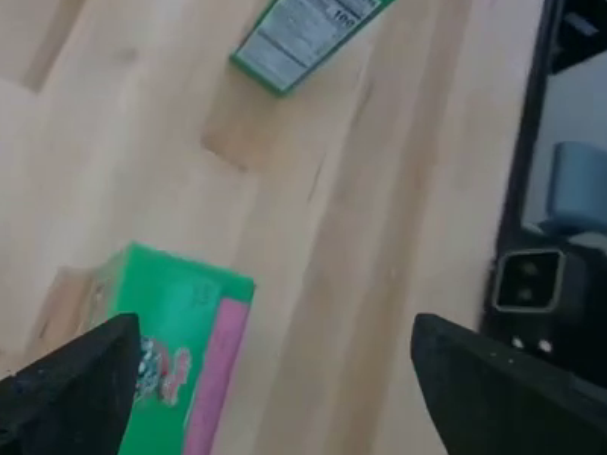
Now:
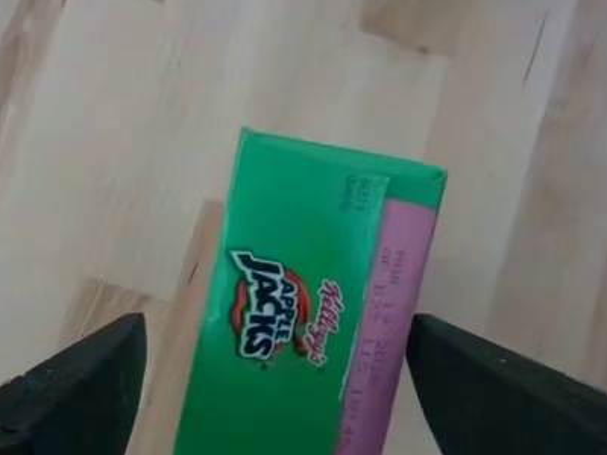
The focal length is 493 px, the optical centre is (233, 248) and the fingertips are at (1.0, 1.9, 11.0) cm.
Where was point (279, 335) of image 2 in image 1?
[147, 384]
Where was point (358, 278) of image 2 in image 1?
[200, 349]
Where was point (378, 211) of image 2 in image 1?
[214, 305]
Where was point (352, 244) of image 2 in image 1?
[198, 327]
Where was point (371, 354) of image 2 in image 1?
[204, 399]
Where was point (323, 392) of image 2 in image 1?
[173, 423]
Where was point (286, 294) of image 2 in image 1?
[153, 358]
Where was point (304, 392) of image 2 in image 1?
[160, 423]
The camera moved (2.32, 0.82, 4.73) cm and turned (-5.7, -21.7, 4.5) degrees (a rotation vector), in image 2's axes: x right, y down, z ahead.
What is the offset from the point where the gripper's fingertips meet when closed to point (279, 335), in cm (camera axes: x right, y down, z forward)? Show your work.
In image 1: (147, 384)
Lens distortion: small
Without the rotation = (147, 384) rotated by (5.7, 21.7, -4.5) degrees = (345, 332)
Shift in x = 345 − 279 = 66 px
Pixels from centre = 345 − 233 = 112 px
Depth = (focal length × move right − pixels from centre × move ahead) ÷ shift = (493 × 2.32 − 112 × 4.73) ÷ 66 = (1143.76 − 529.76) ÷ 66 = 614 ÷ 66 = 9.3 cm
Right of the camera = (x − centre x) × depth ÷ focal length = (279 − 233) × 9.3 ÷ 493 = 0.9 cm
Down from the camera = (y − centre y) × depth ÷ focal length = (335 − 248) × 9.3 ÷ 493 = 1.6 cm
From the fingertips = (right, down, depth) − fingertips = (0.9, 1.6, 9.3) − (1.0, 1.9, 11.0) = (-0.1, -0.3, -1.7) cm
If I closed now, would that point be between the fingertips? yes
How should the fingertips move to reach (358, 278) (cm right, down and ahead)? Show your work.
In image 1: (200, 349)
Lens distortion: small
Without the rotation = (200, 349) rotated by (5.7, 21.7, -4.5) degrees = (398, 297)
Shift in x = 398 − 358 = 40 px
Pixels from centre = 398 − 233 = 165 px
Depth = (focal length × move right − pixels from centre × move ahead) ÷ shift = (493 × 2.32 − 165 × 4.73) ÷ 40 = (1143.76 − 780.45) ÷ 40 = 363.31 ÷ 40 = 9.1 cm
Right of the camera = (x − centre x) × depth ÷ focal length = (358 − 233) × 9.1 ÷ 493 = 2.3 cm
Down from the camera = (y − centre y) × depth ÷ focal length = (278 − 248) × 9.1 ÷ 493 = 0.6 cm
From the fingertips = (right, down, depth) − fingertips = (2.3, 0.6, 9.1) − (1.0, 1.9, 11.0) = (1.3, -1.3, -1.9) cm
If I closed now, would that point be between the fingertips? no
